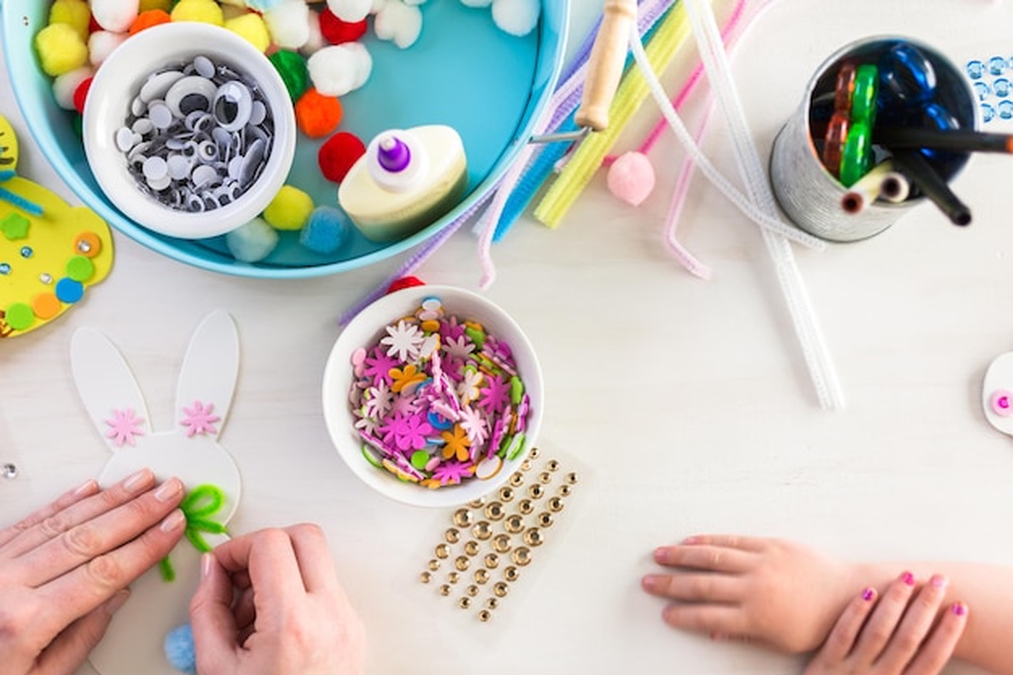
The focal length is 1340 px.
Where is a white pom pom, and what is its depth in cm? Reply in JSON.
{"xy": [340, 68], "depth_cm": 68.5}
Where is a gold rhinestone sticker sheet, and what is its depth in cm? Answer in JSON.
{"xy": [502, 536], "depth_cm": 70.3}
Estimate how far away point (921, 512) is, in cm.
70.3
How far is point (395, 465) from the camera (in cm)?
67.3
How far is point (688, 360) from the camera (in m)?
0.710
